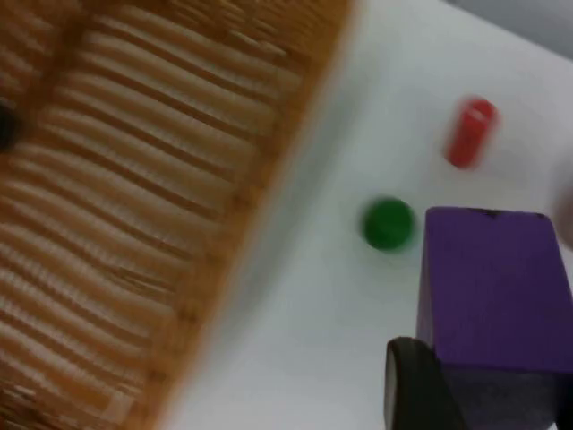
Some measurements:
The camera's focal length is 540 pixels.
the red cylinder located at (470, 132) est. width	3.0 centimetres
the red cylinder located at (470, 132) depth from viewpoint	43.2 centimetres
